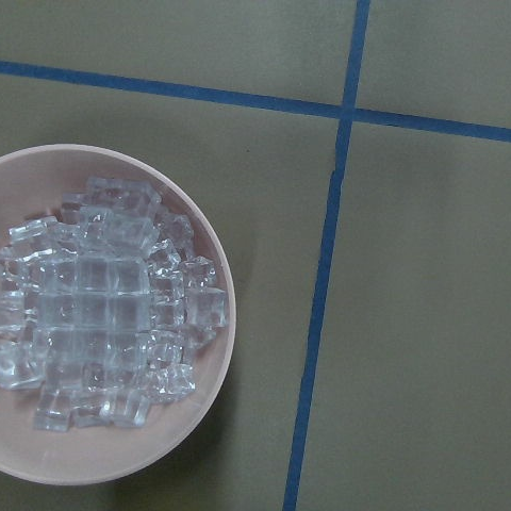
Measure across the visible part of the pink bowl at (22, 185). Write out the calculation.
Actual span ≈ 19.8 cm
Edge pixels: (89, 146), (89, 482)
Apparent span = 482 - 146 = 336 px
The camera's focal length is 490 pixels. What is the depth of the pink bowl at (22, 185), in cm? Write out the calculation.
Depth = focal length · actual span / apparent span = 490 · 19.8 / 336 = 28.9 cm
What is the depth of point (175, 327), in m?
0.334
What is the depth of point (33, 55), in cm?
38.5
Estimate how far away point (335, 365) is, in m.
0.383
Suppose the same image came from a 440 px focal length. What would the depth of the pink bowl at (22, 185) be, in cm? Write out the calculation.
Depth = focal length · actual span / apparent span = 440 · 19.8 / 336 = 25.9 cm
